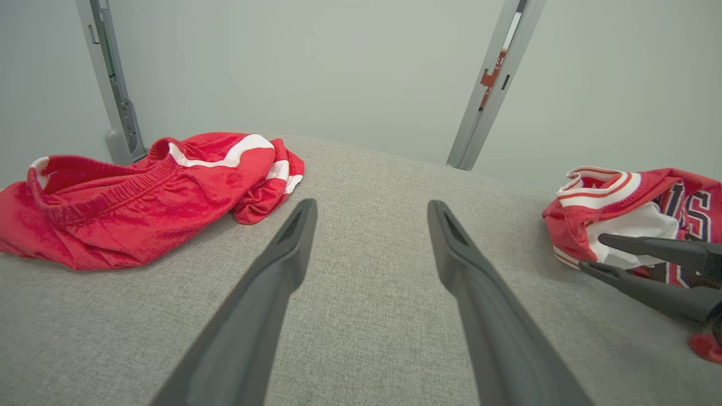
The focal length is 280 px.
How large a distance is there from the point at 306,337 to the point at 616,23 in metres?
0.835

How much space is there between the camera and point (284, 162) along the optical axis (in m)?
0.327

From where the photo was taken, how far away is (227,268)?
0.220 meters

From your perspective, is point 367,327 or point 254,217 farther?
point 254,217

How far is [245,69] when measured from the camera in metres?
0.724

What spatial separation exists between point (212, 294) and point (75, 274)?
0.106 meters

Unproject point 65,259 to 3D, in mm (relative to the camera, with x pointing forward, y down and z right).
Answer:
(192, 49, -218)

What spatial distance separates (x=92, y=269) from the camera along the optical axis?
0.197 meters

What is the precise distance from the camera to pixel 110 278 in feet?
0.644

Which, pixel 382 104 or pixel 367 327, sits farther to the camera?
pixel 382 104

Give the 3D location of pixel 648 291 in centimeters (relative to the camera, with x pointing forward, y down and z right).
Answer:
(17.7, 6.8, 19.7)

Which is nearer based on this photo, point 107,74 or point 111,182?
point 111,182

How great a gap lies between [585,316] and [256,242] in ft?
0.976

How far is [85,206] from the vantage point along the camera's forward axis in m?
0.200

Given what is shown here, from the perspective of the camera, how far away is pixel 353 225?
282 mm

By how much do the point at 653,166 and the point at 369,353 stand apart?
3.120ft

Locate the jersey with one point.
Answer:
(615, 198)

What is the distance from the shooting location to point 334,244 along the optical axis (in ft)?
0.843
